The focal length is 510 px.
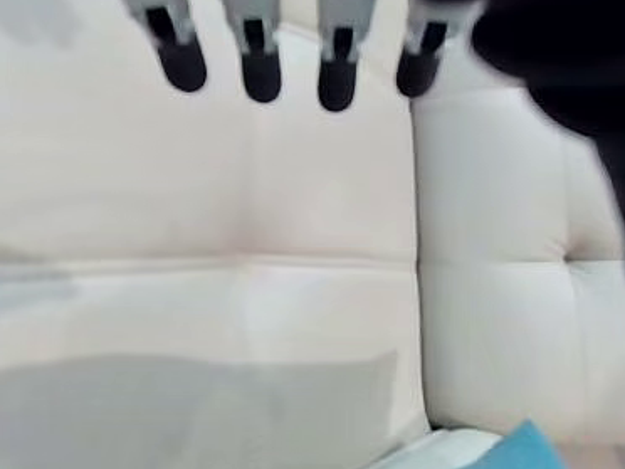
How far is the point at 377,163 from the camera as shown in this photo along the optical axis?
1.725 ft

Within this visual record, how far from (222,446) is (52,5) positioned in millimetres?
281

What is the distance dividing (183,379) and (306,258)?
0.142 metres

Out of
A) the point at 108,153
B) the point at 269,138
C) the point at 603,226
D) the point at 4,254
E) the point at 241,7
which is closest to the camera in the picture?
the point at 241,7

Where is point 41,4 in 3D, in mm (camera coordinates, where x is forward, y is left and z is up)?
(260, 138, 117)

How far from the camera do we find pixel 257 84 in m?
0.168

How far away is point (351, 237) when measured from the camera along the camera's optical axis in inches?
18.91

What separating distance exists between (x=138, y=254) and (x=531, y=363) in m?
0.423

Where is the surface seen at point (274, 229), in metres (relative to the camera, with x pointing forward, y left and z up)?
(0.394, 0.029, 0.004)

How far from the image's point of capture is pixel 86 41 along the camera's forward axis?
27.7cm

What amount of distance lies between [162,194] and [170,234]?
0.083 ft

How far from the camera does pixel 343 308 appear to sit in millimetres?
465

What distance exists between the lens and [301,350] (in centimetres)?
41.5

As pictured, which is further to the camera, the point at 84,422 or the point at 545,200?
the point at 545,200

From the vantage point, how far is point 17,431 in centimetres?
25.0

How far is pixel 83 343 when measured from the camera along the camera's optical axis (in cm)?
27.6

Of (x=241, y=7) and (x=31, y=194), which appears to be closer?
(x=241, y=7)

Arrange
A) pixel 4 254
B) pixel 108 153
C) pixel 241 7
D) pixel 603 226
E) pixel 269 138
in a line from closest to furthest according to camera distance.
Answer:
pixel 241 7, pixel 4 254, pixel 108 153, pixel 269 138, pixel 603 226

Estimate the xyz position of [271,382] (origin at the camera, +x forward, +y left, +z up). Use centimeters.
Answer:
(38.6, 3.0, -11.0)

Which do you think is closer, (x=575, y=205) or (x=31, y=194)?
(x=31, y=194)

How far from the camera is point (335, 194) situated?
0.462 m

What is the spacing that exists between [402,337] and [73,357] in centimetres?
36.1

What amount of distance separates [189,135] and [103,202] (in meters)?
0.075
